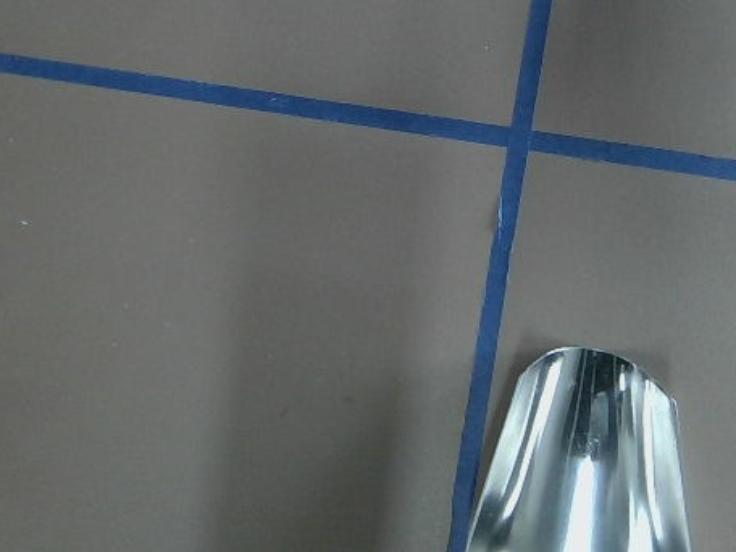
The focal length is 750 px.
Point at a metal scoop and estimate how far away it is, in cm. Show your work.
Pixel: (583, 501)
Opposite edges: (491, 464), (678, 464)
Size in pixels = 678 - 491 = 187 px
Actual size: about 8.4 cm
Depth = focal length * actual size / size in pixels = 750 * 8.4 / 187 = 33.7 cm
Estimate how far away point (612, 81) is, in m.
0.357
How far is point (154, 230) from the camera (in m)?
0.374
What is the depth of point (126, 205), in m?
0.375
